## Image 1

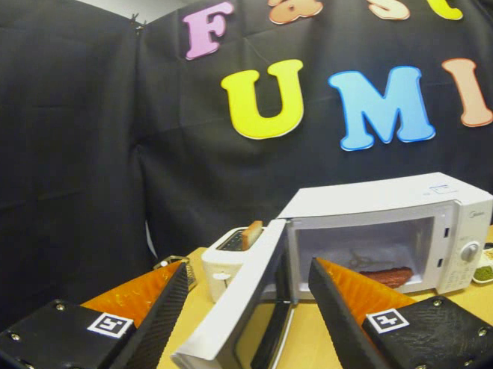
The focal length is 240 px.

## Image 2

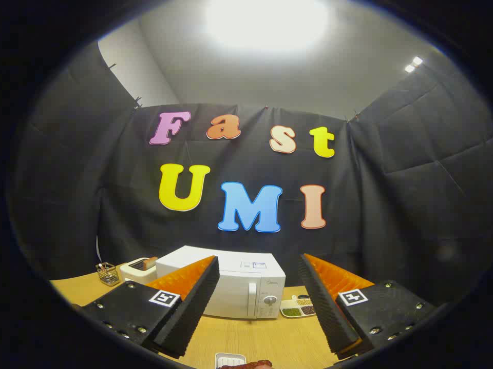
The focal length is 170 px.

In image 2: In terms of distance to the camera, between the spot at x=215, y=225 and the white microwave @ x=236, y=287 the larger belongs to the spot at x=215, y=225.
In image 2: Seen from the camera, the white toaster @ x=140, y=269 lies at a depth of 45.7 cm.
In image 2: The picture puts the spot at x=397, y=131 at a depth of 59.6 cm.
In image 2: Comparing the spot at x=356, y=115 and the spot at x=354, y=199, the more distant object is the spot at x=356, y=115.
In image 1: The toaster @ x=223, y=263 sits 46.2 cm from the camera.
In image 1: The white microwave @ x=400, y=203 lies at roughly 35.2 cm from the camera.
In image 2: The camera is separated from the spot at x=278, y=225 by 88.9 cm.
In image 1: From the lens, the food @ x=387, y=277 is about 39.6 cm away.
